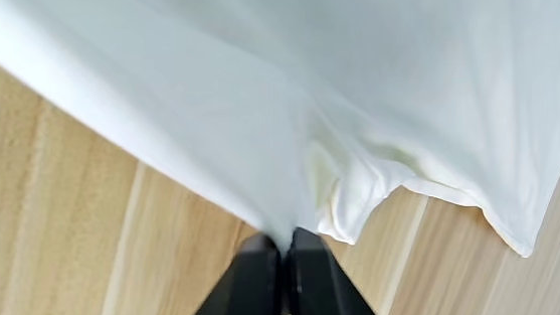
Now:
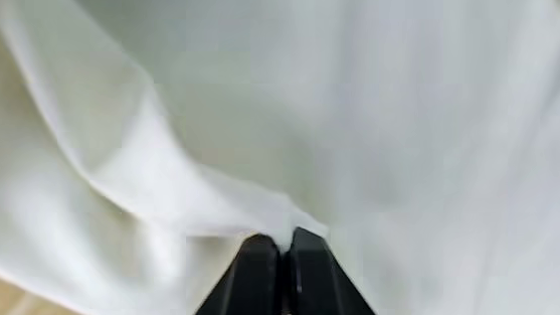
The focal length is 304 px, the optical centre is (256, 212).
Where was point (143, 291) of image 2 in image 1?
[236, 47]
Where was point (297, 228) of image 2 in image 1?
on the gripper
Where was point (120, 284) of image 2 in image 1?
[218, 43]
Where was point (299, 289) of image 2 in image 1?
on the gripper
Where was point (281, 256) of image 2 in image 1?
on the gripper
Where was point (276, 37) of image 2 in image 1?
out of view
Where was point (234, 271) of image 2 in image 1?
on the gripper
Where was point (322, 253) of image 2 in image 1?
on the gripper
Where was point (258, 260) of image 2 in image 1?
on the gripper
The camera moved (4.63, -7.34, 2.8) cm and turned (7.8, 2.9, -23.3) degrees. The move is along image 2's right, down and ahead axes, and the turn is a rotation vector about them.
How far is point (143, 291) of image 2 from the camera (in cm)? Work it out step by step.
Same point in image 1: (236, 47)
Lens distortion: small
With the camera's turn undone = (236, 47) rotated by (-7.8, -2.9, 23.3) degrees = (278, 98)
Disparity in y = 98 - 291 = -193 px
Pixels from centre = 98 - 212 = -114 px
Depth = (focal length * move down - pixels from centre * move ahead) / disparity = (304 * (-7.34) - (-114) * 2.8) / (-193) = (-2231.36 - (-319.2)) / (-193) = -1912.16 / (-193) = 9.9 cm
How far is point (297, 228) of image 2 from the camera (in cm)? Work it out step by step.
Same point in image 1: it moves with the camera, so can't triangulate
Estimated depth ≈ 8.3 cm
